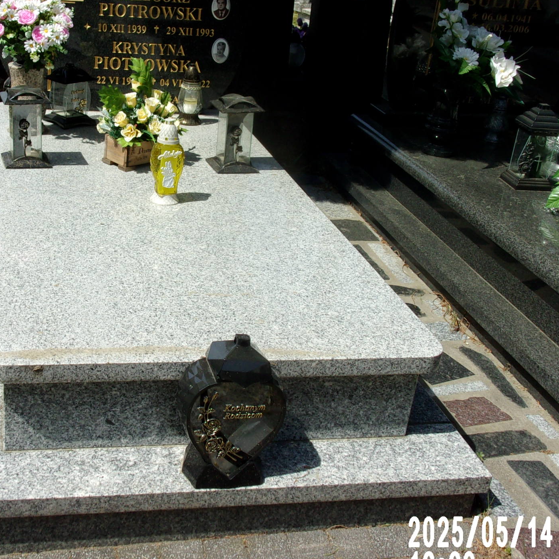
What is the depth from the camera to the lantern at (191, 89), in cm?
394.3
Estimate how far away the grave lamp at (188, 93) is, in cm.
394.3
